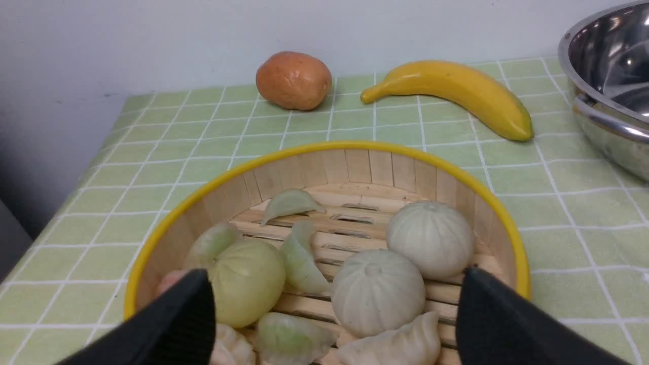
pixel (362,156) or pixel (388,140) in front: Pixel (362,156).
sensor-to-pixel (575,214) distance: 12.2 in.
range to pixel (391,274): 9.2 in.
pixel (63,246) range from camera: 13.4 in.
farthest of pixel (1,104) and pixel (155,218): Pixel (1,104).
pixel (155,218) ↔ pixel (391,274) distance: 8.2 in.
